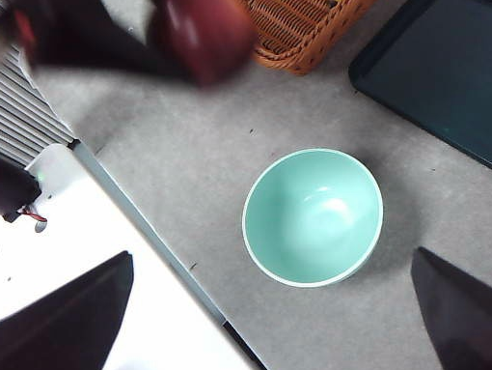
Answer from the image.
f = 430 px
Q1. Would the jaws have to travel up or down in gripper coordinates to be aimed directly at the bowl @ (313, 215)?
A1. Down

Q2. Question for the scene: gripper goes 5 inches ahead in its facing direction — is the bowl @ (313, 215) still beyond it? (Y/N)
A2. Y

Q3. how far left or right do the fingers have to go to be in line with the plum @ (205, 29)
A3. Left: 1.5 inches

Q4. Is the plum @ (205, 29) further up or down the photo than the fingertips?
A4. Up

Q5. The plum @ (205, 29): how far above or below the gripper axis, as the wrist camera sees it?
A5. Up: 2.0 inches

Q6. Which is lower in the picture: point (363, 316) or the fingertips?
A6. Point (363, 316)

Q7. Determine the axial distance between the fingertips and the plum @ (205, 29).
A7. About 5.6 inches

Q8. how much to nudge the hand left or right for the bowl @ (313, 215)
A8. Right: 1.5 inches

